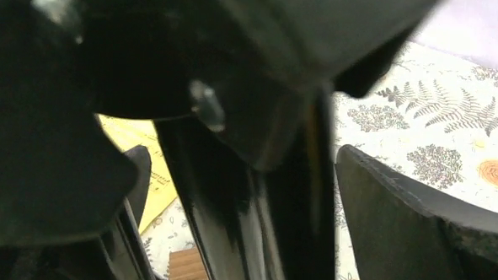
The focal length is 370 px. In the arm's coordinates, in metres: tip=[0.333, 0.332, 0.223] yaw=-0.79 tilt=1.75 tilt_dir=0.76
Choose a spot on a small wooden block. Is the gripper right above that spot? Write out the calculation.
Small wooden block: pixel (187, 271)
Going straight down, the gripper lands: below the picture
Gap right in the picture ≈ -0.076 m
Gap up in the picture ≈ 0.053 m
Picture right, in the arm's axes = (cos(yaw), sin(yaw)) = (cos(-0.79), sin(-0.79)) = (0.704, -0.710)
Picture up, in the arm's axes = (-sin(yaw), cos(yaw)) = (0.710, 0.704)
Move = gap right × picture right + gap up × picture up = -0.076 × (0.704, -0.710) + 0.053 × (0.710, 0.704) = (-0.016, 0.091) m
New position = tip + move = (0.333, 0.332) + (-0.016, 0.091) = (0.317, 0.423) m
Length of the move = √((-0.016)² + 0.091²) = 0.092 m
Lined up (within 0.02 m)? 0.092 ≥ 0.02, so no
